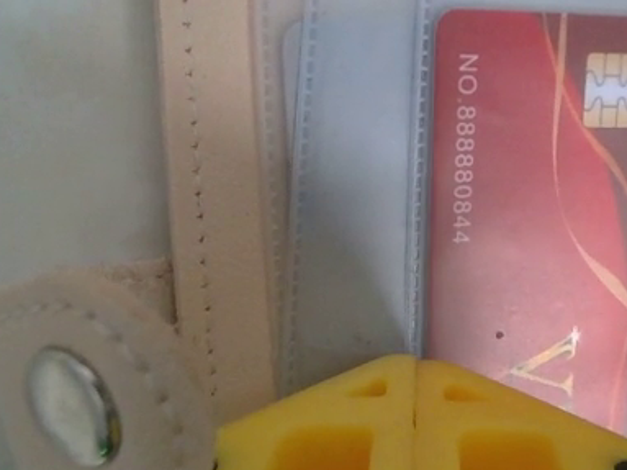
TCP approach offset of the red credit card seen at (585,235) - 15 millimetres
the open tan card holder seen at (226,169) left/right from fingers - 24 millimetres to the left
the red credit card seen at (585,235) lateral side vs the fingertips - Right
